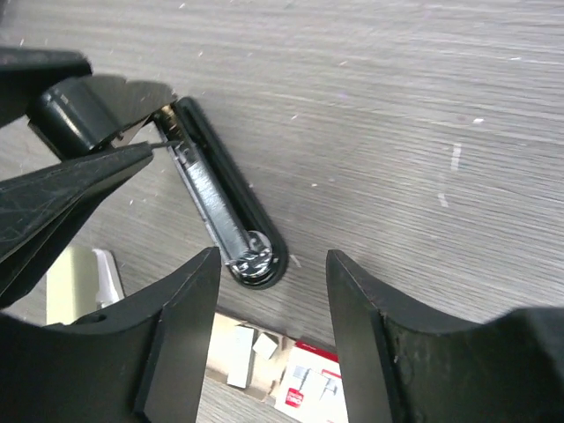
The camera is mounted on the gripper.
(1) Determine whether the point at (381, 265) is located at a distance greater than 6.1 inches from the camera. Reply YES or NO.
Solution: YES
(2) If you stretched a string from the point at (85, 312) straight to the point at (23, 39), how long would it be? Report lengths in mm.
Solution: 315
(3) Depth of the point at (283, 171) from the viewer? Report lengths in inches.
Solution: 9.3
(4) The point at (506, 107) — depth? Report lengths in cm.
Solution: 19.7
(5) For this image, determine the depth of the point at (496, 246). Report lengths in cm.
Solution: 18.7
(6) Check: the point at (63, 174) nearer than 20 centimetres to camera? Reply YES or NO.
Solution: YES
